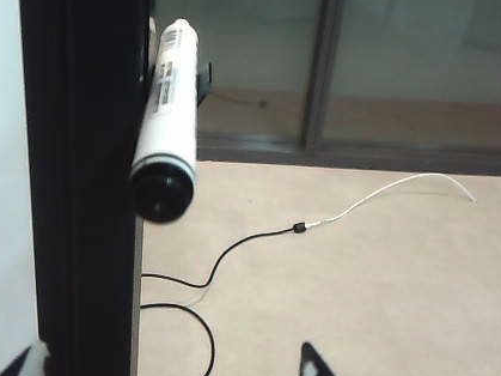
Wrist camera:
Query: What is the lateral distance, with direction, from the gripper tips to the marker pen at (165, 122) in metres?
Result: 0.008 m to the left
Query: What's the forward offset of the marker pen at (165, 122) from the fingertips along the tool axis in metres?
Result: 0.057 m
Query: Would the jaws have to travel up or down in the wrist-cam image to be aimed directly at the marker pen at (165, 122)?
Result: Up
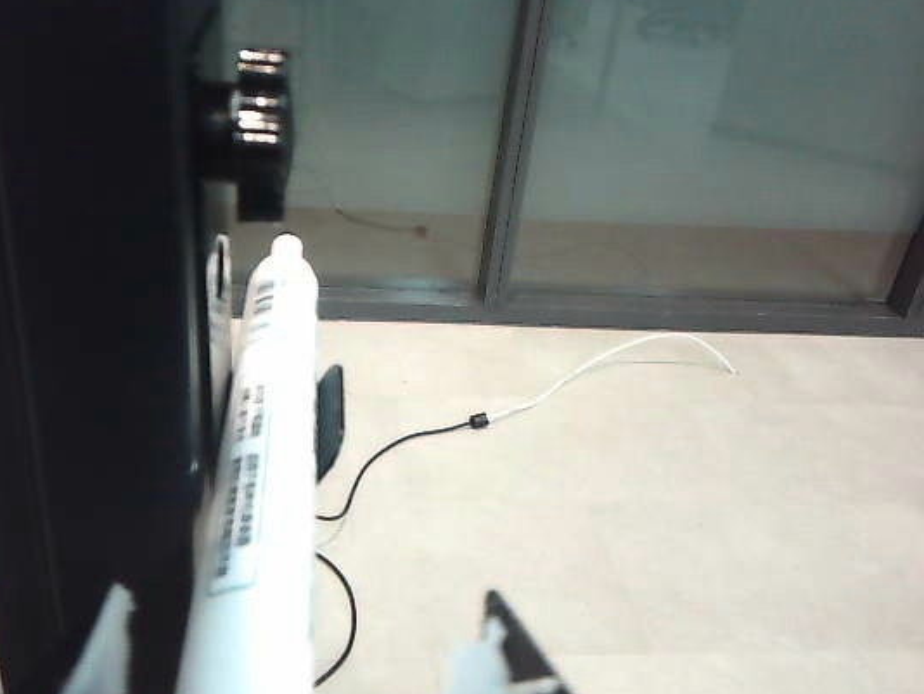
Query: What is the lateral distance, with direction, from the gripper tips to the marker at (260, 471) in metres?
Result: 0.008 m to the left
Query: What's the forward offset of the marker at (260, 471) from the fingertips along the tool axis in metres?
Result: 0.017 m
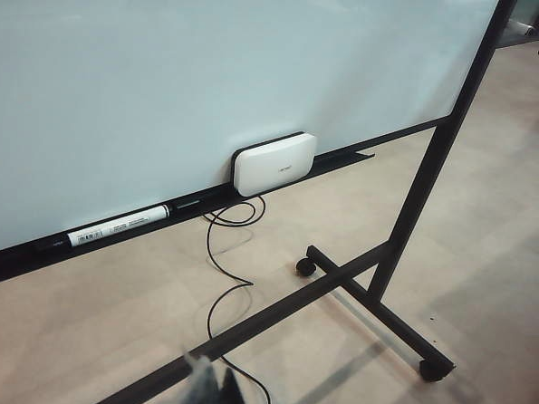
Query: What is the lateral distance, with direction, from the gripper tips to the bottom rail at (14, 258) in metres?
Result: 0.219 m to the left
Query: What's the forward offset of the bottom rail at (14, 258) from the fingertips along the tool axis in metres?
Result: 0.252 m
